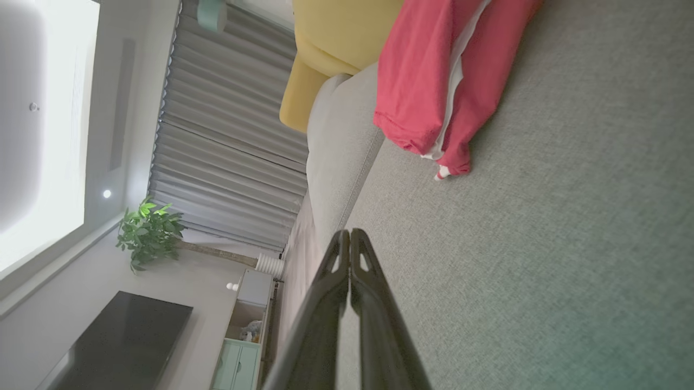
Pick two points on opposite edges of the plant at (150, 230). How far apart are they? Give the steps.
Physical size ≈ 73.5 cm
Edge pixels: (143, 265), (156, 204)
Apparent size = √((156 - 143)² + (265 - 204)²) = 62 px
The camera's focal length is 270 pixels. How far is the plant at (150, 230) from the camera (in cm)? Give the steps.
Depth = focal length × physical size / apparent size = 270 × 73.5 / 62 = 320.1 cm
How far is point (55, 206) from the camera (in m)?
2.619
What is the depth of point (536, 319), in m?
0.123
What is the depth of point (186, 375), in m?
2.189
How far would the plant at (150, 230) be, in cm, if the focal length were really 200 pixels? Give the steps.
Depth = focal length × physical size / apparent size = 200 × 73.5 / 62 = 237.1 cm
